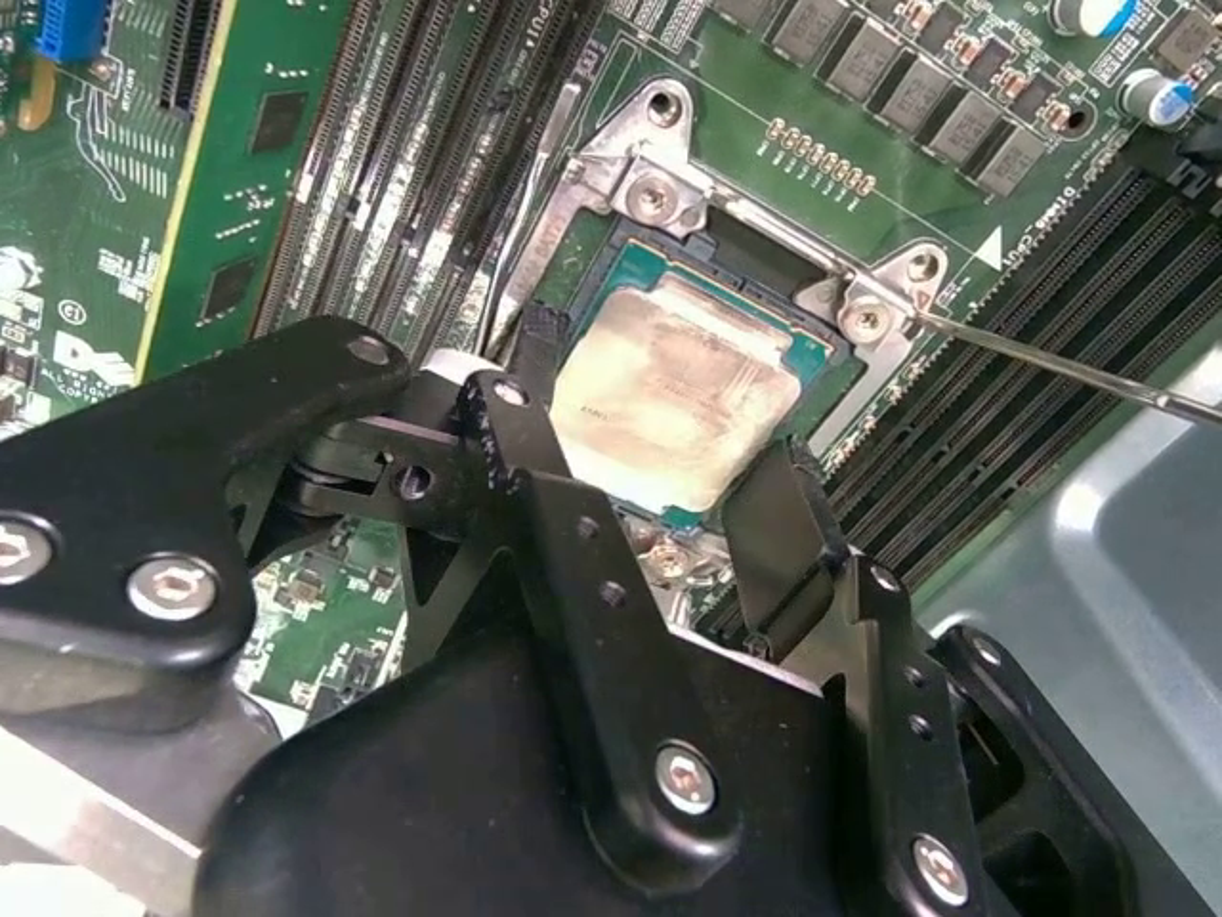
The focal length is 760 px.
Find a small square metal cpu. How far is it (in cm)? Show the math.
Position in the image: (676, 386)
Endpoints: (573, 347), (761, 447)
Span in pixels = sqrt((761 - 573)^2 + (447 - 347)^2) = 213 px
Actual span ≈ 4.3 cm
Depth = focal length * actual span / span in pixels = 760 * 4.3 / 213 = 15.3 cm
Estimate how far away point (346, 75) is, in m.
0.120
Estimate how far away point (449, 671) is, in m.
0.069
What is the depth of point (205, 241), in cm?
11.1
